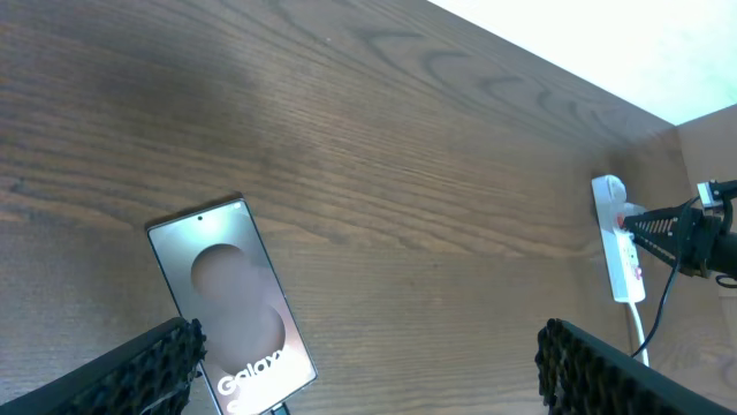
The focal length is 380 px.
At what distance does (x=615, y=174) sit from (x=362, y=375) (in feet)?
2.03

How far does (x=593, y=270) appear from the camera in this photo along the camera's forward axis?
0.58 metres

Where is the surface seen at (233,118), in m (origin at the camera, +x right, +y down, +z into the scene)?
(-0.124, -0.080, 0.334)

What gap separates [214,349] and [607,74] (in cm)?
79.9

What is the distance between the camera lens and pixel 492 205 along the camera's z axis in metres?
0.49

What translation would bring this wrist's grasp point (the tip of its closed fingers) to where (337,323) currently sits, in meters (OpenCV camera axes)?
(-0.030, 0.071, 0.245)

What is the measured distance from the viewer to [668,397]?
0.06 metres

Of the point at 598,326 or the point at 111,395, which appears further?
the point at 598,326

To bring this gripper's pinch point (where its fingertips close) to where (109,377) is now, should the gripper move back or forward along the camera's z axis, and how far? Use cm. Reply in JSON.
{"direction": "back", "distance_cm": 2.8}

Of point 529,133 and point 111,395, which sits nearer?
point 111,395

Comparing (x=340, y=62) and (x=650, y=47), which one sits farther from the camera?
(x=650, y=47)

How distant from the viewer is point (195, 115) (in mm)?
317

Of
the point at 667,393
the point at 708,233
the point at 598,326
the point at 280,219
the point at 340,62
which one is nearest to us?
the point at 667,393

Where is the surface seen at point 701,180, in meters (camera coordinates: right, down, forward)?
(0.769, -0.065, 0.863)

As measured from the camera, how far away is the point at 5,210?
24.0 centimetres

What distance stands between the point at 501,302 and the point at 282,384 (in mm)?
282

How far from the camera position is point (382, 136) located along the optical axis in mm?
420

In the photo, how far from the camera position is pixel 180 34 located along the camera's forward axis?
0.33m

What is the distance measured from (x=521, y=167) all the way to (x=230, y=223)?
1.358 feet

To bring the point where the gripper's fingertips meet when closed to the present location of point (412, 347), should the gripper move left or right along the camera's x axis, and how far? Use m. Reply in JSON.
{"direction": "right", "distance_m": 0.042}

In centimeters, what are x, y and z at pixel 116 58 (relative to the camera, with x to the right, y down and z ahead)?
(-20.3, -11.9, 29.5)

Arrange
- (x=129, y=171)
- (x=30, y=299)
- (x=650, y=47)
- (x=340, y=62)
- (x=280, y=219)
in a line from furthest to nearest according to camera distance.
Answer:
(x=650, y=47) > (x=340, y=62) > (x=280, y=219) > (x=129, y=171) > (x=30, y=299)

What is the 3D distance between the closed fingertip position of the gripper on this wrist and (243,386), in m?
0.23

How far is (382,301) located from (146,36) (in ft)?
1.03

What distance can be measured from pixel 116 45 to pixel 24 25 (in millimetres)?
54

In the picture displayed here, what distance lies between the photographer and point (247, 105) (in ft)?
1.13

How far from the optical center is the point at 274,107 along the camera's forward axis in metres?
0.36
